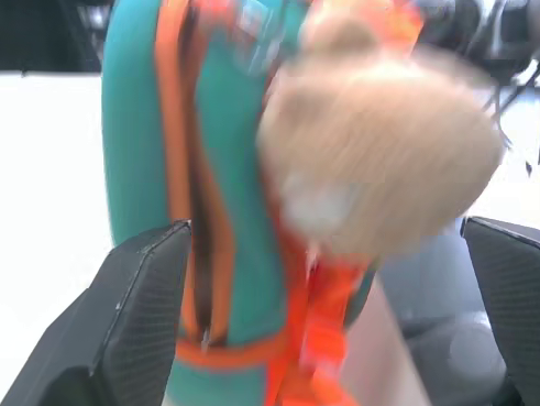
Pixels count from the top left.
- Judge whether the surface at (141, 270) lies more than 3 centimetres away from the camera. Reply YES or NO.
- YES.
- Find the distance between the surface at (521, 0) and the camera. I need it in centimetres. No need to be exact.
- 35 centimetres.
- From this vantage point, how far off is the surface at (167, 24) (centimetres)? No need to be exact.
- 13 centimetres.
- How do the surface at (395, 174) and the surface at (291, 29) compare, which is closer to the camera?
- The surface at (395, 174).
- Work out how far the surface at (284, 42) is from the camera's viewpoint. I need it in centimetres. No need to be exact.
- 12 centimetres.
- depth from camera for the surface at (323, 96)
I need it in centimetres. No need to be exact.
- 11 centimetres.
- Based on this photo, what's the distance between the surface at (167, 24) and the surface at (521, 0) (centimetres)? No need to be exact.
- 35 centimetres.
